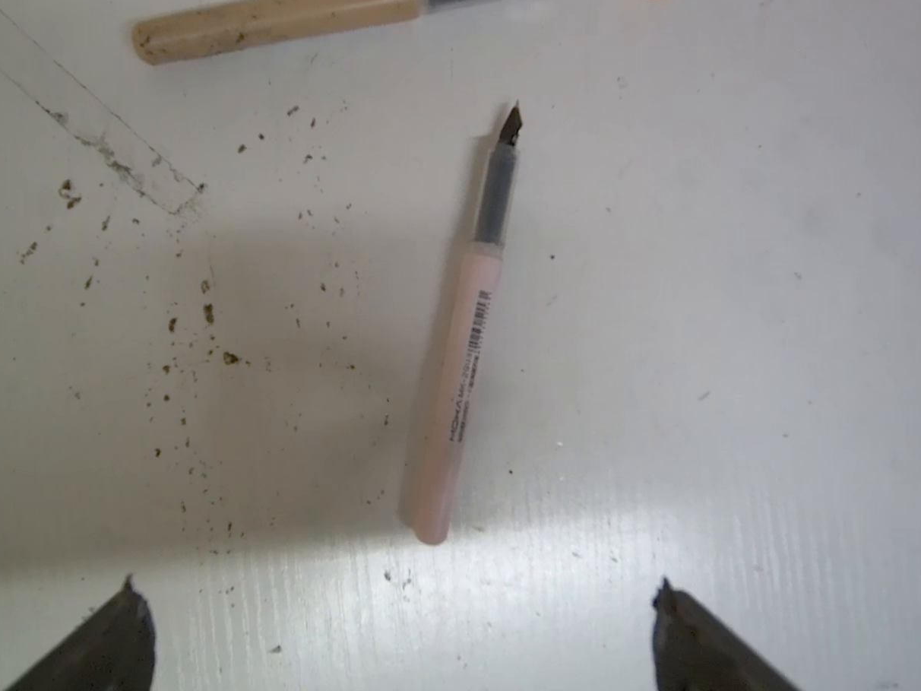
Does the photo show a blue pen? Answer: No.
Point to a tan pen, then give the depth in inches. Answer "not visible" if you can't see it. Answer: <307, 10>, 5.7 in
